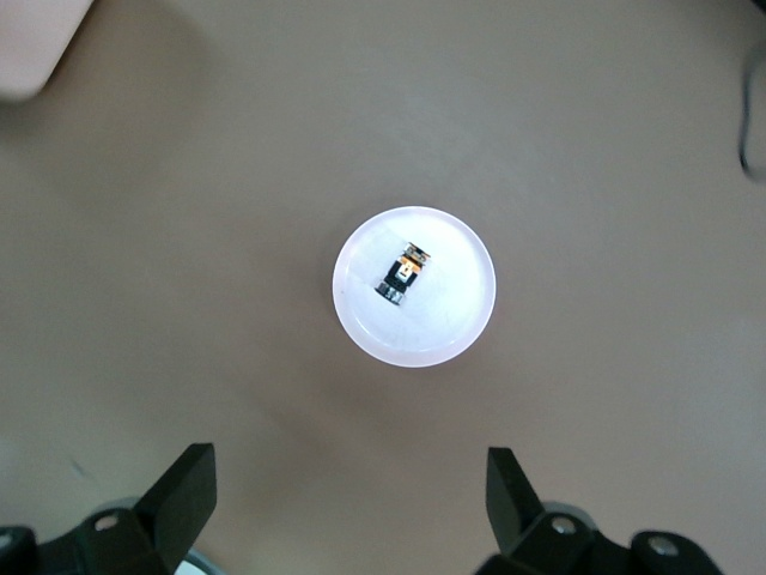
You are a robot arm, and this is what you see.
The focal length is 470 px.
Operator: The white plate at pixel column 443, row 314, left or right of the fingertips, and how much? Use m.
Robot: right 0.081
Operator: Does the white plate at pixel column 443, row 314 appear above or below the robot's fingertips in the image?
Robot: above
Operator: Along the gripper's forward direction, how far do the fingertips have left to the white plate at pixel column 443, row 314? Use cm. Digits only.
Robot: 37.9
